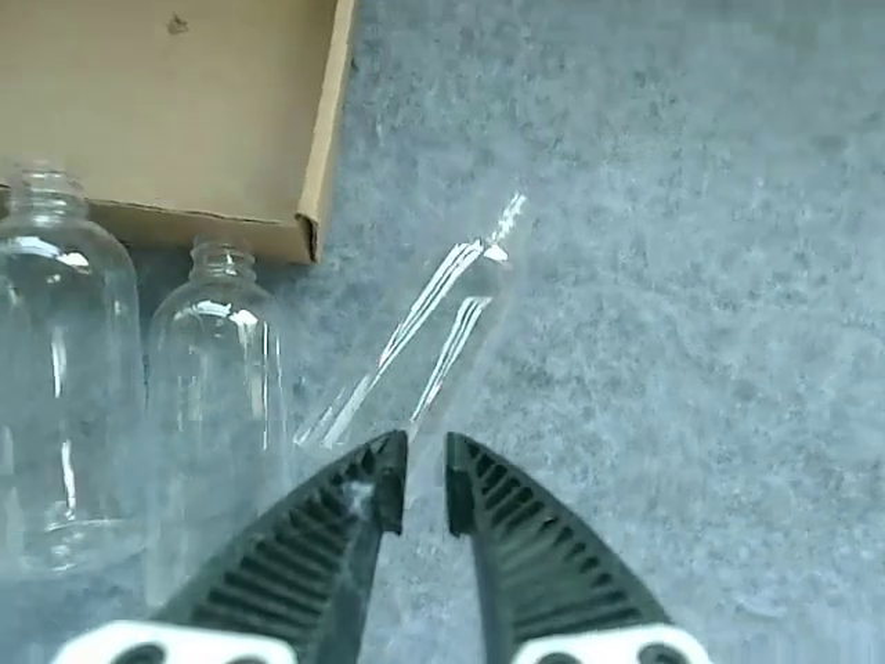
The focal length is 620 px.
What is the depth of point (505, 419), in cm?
21.7
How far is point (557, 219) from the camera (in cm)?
24.0
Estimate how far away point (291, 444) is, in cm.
20.5
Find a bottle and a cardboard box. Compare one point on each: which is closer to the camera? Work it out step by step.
Bottle: pixel (216, 414), depth ≈ 20.5 cm
Cardboard box: pixel (191, 111), depth ≈ 22.9 cm
Depths: 20.5 < 22.9
Answer: bottle
